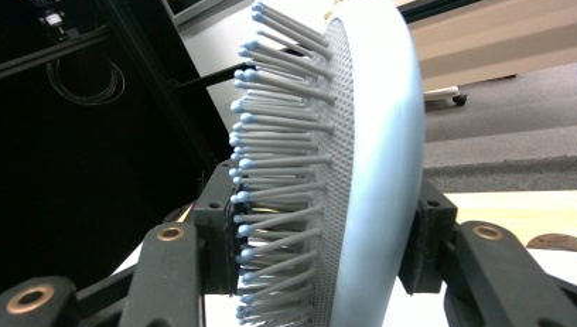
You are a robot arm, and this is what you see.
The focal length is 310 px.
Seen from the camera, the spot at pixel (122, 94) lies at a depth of 131.0cm.
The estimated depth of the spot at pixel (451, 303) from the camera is 7.2cm.
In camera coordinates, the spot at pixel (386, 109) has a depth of 6.0cm.
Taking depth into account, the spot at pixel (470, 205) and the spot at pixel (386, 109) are 34.9cm apart.
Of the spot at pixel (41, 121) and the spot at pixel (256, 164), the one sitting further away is the spot at pixel (41, 121).
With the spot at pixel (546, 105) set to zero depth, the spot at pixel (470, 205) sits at -102.8cm.
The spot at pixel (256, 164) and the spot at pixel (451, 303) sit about 5.7cm from each other.
